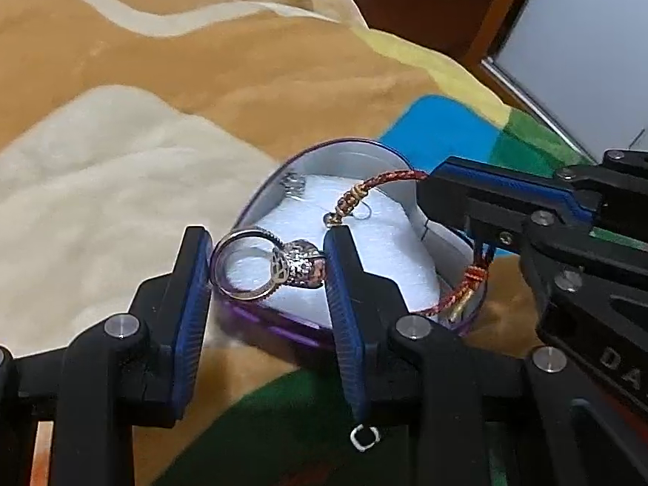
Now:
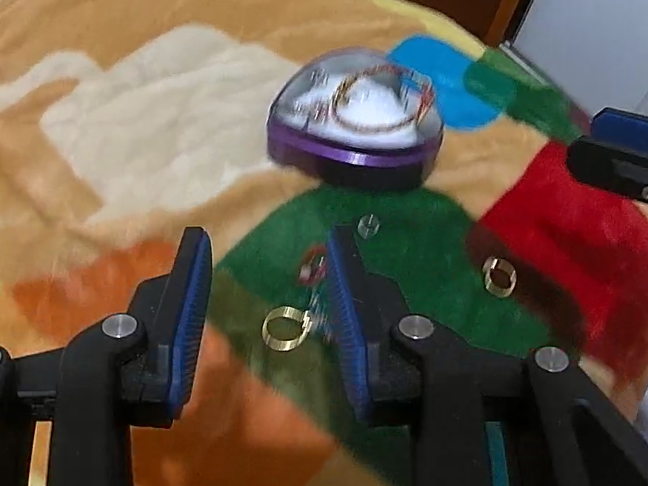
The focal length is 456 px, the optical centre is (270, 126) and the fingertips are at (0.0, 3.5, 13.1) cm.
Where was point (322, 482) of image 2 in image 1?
out of view
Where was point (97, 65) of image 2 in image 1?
out of view
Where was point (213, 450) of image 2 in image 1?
out of view
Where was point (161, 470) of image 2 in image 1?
out of view
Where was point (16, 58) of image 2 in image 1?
out of view
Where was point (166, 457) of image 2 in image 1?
out of view
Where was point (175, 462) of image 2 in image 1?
out of view
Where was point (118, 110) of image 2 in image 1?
[2, 227]
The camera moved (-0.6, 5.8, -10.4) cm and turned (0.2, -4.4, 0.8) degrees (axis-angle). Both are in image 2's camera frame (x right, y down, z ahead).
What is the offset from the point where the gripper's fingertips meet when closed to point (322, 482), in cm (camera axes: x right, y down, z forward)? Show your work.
Same point in image 1: out of view, so can't triangulate
Estimated depth ~ 13.5 cm
Right of the camera ~ 2.0 cm
Down from the camera ~ 13.7 cm
Offset = (right, down, depth) - fingertips = (2.0, 13.7, 13.5) - (0.0, 3.5, 13.1) = (2.0, 10.2, 0.4) cm
Would closing now pinch that exact spot? no
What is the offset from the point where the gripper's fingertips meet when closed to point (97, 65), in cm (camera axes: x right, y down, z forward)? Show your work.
Same point in image 1: out of view, so can't triangulate
Estimated depth ~ 30.7 cm
Right of the camera ~ -12.4 cm
Down from the camera ~ -4.4 cm
Offset = (right, down, depth) - fingertips = (-12.4, -4.4, 30.7) - (0.0, 3.5, 13.1) = (-12.4, -7.9, 17.6) cm
Would closing now pinch that exact spot? no
